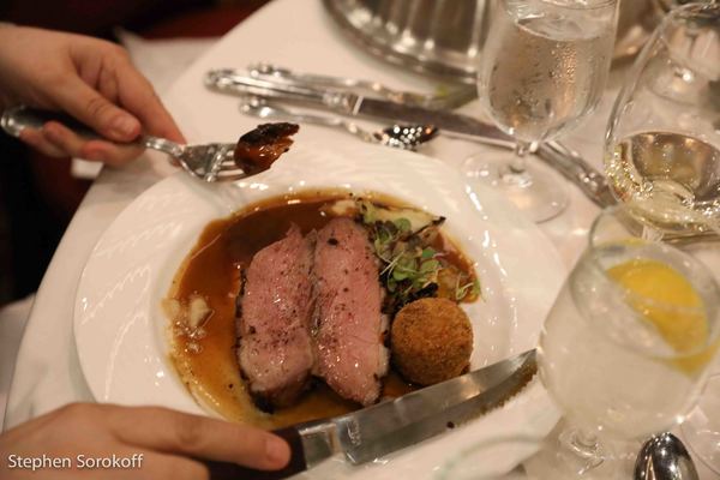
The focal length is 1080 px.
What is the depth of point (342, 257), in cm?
64.6
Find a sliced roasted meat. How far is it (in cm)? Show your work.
Location: (349, 312)
Endpoints: (340, 219), (357, 401)
Size in pixels = sqrt((357 - 340)^2 + (401 - 219)^2) = 183 px
Physical size ≈ 10.5 cm
Distance from the camera = focal length * physical size / size in pixels = 1080 * 10.5 / 183 = 62.0 cm
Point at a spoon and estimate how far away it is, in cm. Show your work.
Location: (379, 137)
Endpoints: (240, 106), (430, 139)
Size in pixels = sqrt((430 - 240)^2 + (139 - 106)^2) = 193 px
Physical size ≈ 13.2 cm
Distance from the camera = focal length * physical size / size in pixels = 1080 * 13.2 / 193 = 73.9 cm
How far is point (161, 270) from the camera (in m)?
0.62
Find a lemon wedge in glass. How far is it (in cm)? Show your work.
Location: (669, 309)
Endpoints: (631, 261), (708, 361)
Size in pixels = sqrt((708 - 631)^2 + (361 - 261)^2) = 126 px
Physical size ≈ 5.6 cm
Distance from the camera = focal length * physical size / size in pixels = 1080 * 5.6 / 126 = 48.0 cm
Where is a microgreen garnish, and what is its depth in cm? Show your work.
Location: (413, 259)
Endpoints: (359, 207), (461, 300)
Size in pixels = sqrt((461 - 359)^2 + (300 - 207)^2) = 138 px
Physical size ≈ 8.3 cm
Distance from the camera = focal length * physical size / size in pixels = 1080 * 8.3 / 138 = 65.0 cm
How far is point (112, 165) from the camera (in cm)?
68.5
